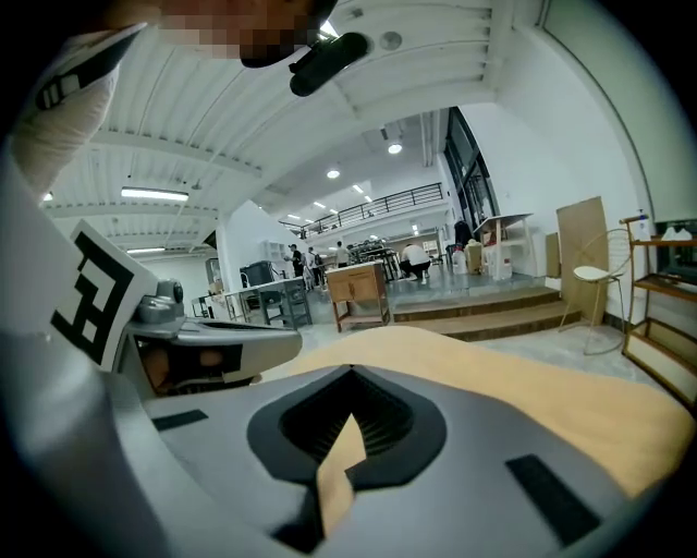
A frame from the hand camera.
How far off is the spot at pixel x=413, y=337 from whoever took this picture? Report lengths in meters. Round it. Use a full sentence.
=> Measured from the camera, the spot at pixel x=413, y=337 is 0.5 metres away.
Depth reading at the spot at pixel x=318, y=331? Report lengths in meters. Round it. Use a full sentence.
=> Looking through the camera, the spot at pixel x=318, y=331 is about 2.2 metres away.
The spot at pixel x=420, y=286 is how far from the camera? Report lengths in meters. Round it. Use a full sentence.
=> The range from the camera to the spot at pixel x=420, y=286 is 2.4 metres.
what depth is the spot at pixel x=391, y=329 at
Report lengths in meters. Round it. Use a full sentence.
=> The camera sees the spot at pixel x=391, y=329 at a depth of 0.6 metres.
